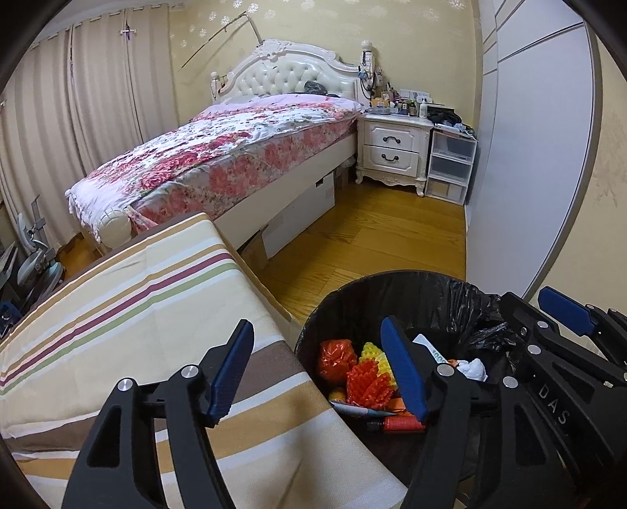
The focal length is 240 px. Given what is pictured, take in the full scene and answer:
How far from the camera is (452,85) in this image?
4.165 feet

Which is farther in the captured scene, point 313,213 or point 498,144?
point 313,213

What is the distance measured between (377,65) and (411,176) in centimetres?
101.8

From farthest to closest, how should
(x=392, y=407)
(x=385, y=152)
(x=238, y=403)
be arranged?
(x=385, y=152) → (x=392, y=407) → (x=238, y=403)

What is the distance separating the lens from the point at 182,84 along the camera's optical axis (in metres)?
2.133

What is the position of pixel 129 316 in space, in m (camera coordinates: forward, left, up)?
(0.186, 0.190, -0.055)

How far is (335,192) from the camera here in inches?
64.43

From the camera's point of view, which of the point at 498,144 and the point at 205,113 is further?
the point at 205,113

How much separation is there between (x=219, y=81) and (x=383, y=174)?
7.379 feet

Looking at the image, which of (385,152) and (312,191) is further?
(385,152)

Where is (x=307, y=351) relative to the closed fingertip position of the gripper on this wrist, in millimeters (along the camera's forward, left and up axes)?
(120, 10, -61)

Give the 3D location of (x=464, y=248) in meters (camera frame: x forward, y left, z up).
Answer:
(1.173, -0.830, 0.082)

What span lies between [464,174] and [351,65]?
1270mm

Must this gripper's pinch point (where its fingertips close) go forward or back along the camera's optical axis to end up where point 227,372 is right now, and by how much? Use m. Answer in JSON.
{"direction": "back", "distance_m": 0.055}

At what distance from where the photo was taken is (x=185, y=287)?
8.31 inches

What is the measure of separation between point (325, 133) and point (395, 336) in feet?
4.359

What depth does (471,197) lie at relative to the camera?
55.61 inches

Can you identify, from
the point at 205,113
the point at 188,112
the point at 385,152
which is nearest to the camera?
the point at 385,152

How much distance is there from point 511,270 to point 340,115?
1.235 meters

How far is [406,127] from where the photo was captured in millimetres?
1349

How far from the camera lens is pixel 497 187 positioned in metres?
0.722

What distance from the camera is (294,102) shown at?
1460 mm

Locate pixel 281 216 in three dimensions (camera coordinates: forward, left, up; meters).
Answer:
(1.150, 0.169, 0.229)

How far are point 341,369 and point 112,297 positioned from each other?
28.7cm

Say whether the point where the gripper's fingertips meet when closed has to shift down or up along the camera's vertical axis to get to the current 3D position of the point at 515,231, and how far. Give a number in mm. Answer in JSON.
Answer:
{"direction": "up", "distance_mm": 121}

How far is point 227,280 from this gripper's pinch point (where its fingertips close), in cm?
12.0

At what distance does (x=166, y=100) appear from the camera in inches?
81.29
